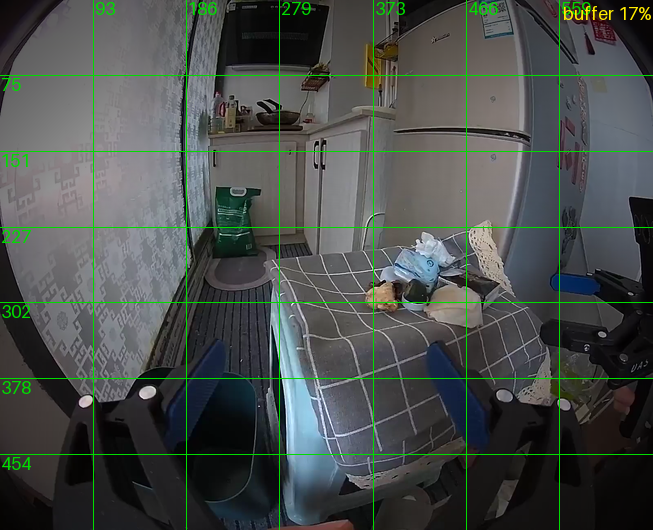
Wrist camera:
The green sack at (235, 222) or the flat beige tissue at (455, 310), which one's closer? Closer: the flat beige tissue
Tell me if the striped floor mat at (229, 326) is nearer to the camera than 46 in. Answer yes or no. yes
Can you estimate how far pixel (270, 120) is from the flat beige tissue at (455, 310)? My estimate is 64.2 in.
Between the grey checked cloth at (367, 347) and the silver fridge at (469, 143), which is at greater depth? The silver fridge, I'd say.
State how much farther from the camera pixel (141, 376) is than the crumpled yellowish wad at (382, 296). Around 2.0 in deeper.
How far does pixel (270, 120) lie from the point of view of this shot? It's 55.3 in away.
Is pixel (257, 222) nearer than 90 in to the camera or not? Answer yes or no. yes
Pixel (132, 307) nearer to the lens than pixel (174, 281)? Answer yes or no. yes
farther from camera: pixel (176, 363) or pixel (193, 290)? Looks like pixel (193, 290).
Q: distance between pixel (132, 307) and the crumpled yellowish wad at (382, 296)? Looks like 22.0 in.
